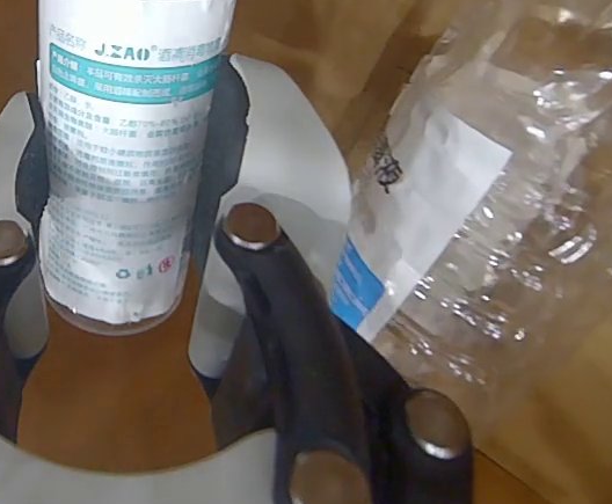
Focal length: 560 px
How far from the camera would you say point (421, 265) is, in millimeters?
140 millimeters.
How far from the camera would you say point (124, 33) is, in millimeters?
85 millimeters.
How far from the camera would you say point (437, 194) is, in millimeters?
131 millimeters.
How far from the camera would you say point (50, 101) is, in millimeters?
100 millimeters.
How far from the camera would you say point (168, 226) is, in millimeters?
126 millimeters.
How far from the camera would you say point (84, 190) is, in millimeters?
111 millimeters.
